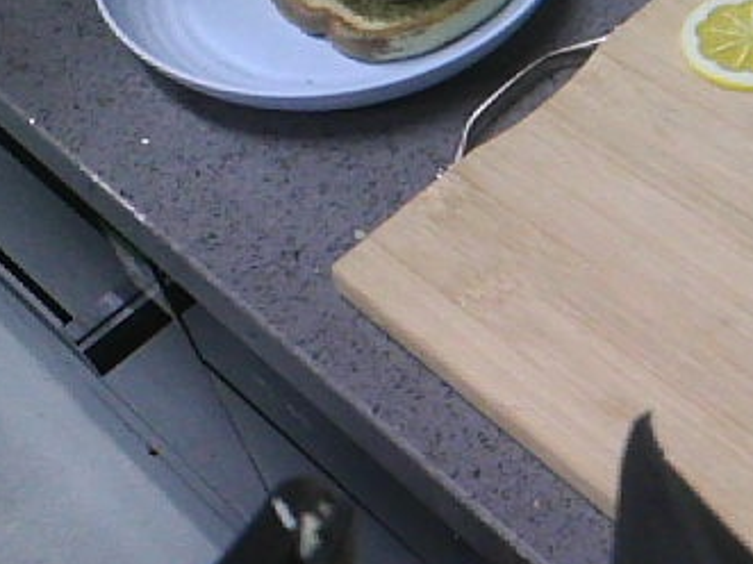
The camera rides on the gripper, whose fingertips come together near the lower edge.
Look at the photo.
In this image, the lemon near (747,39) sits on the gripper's right.
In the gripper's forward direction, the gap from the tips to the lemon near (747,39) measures 37.0 cm.
